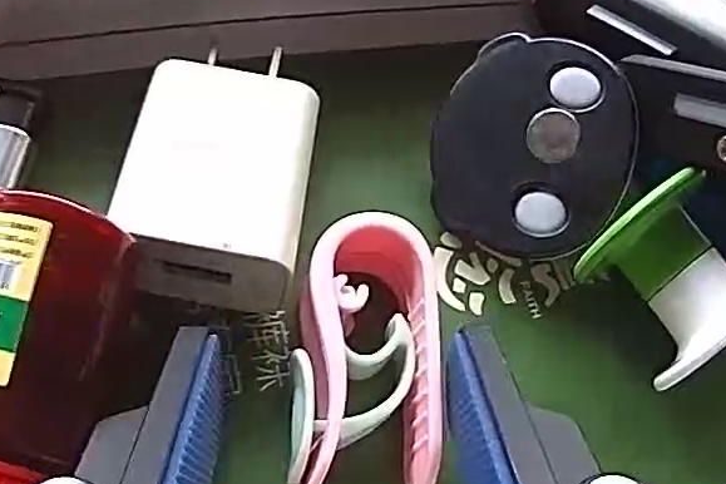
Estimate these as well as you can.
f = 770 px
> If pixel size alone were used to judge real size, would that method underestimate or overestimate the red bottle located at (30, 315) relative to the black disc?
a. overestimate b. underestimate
a.
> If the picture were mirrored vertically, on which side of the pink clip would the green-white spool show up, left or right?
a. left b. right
b.
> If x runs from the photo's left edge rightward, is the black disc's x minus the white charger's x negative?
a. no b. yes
a.
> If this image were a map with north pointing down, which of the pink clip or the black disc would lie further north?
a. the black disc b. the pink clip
b.
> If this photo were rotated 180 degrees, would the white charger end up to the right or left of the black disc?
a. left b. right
b.
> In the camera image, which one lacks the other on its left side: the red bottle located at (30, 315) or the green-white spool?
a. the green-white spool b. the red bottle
b.
